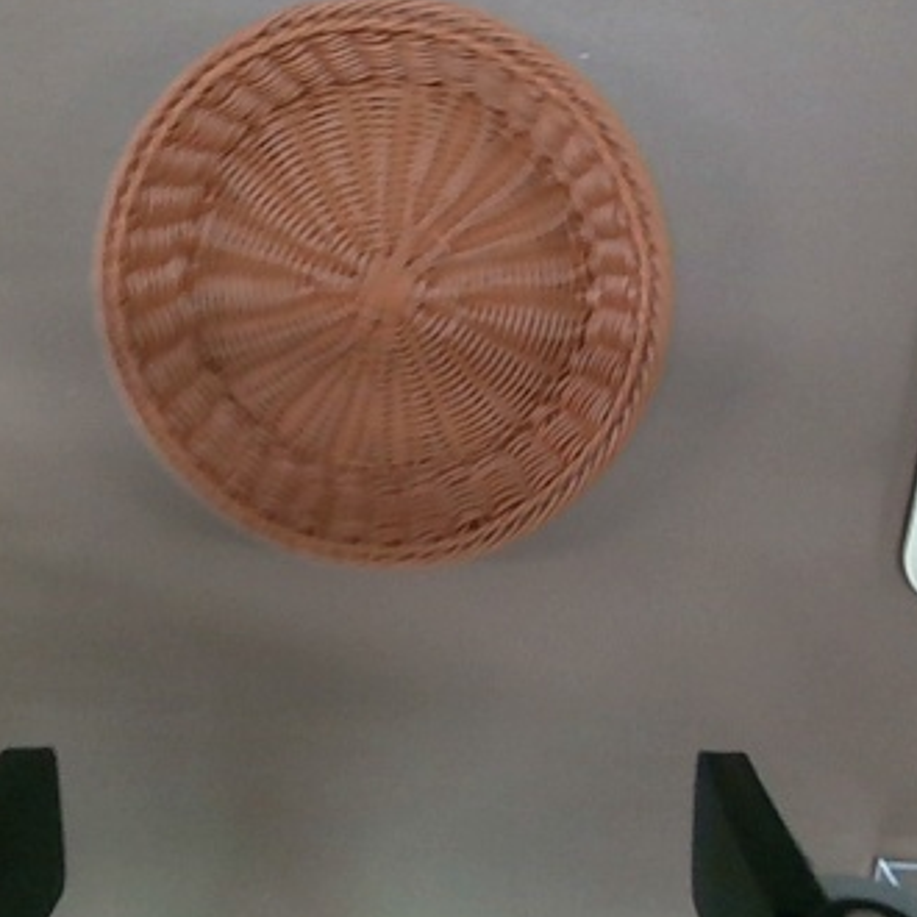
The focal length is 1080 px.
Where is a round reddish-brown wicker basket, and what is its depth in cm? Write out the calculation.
Location: (387, 243)
Edges: (101, 280), (668, 280)
Span in pixels = 668 − 101 = 567 px
Real span ≈ 28.8 cm
Depth = focal length × real span / span in pixels = 1080 × 28.8 / 567 = 54.9 cm
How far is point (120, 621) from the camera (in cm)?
66.0
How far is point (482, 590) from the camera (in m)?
0.653
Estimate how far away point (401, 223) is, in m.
0.583
